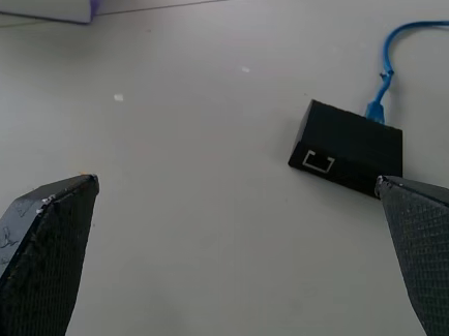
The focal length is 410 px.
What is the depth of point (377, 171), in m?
0.204
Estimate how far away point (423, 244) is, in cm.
8.1
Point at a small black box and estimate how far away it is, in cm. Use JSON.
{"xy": [347, 149], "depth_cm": 20.9}
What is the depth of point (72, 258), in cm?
8.4
